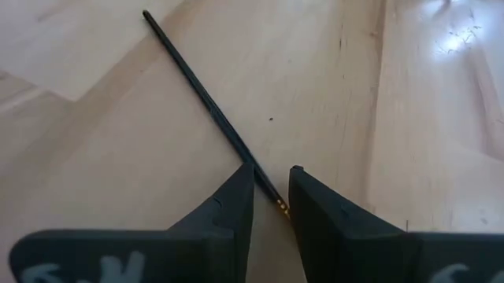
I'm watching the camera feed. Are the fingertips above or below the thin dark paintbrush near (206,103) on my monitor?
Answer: below
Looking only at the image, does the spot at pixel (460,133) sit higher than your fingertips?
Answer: yes
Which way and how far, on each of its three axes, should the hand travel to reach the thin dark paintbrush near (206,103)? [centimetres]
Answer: 3.1 to the left, then 3.0 up, then 2.5 forward
